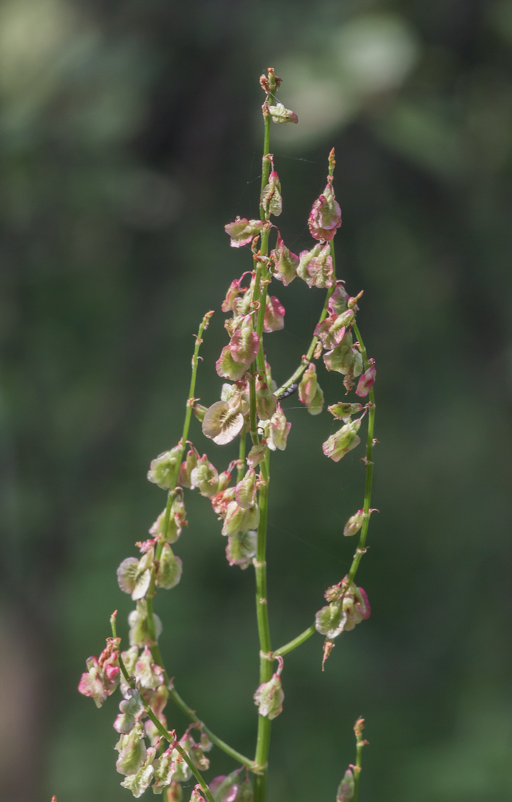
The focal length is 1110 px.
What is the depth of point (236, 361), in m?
0.121
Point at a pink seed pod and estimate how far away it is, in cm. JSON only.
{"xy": [325, 215], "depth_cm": 12.4}
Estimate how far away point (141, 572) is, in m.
0.129
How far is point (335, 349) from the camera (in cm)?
12.2
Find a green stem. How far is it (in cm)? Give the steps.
Location: (172, 488)
Opposite edges: (160, 664), (206, 313)
Span in the image = √((206 - 160)² + (664 - 313)²) = 354 px
Actual span ≈ 4.1 cm
Distance from the camera = focal length · actual span / span in the image = 1110 · 4.1 / 354 = 12.9 cm
